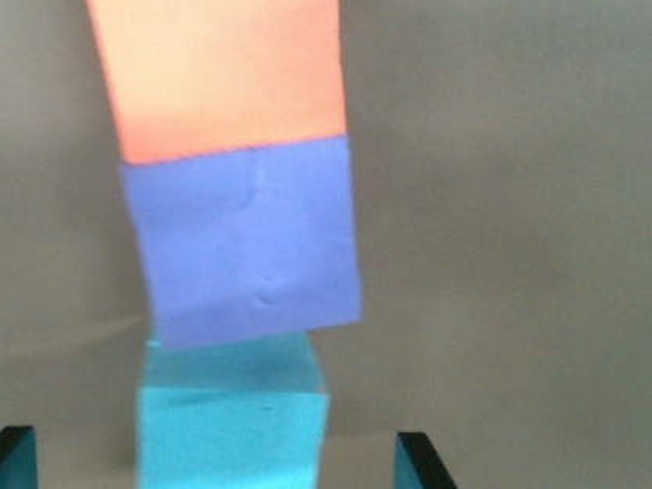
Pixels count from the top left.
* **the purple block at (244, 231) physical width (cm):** 6
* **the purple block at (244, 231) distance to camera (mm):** 170
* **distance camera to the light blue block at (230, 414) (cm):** 19
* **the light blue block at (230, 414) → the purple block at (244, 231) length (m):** 0.06
